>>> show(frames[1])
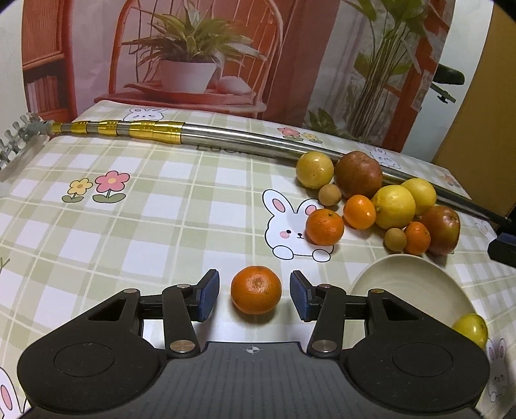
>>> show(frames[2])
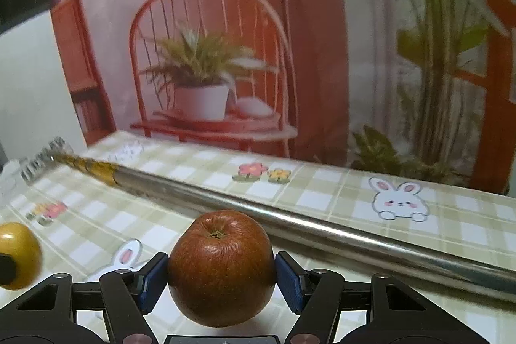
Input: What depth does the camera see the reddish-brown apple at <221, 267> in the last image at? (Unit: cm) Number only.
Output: 10.9
